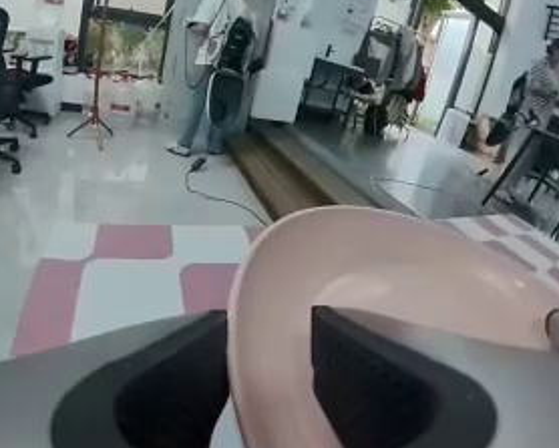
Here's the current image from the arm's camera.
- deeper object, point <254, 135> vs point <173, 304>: Point <254, 135>
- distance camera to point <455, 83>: 4.75 m
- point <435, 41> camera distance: 4.57 m
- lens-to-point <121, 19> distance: 2.48 m
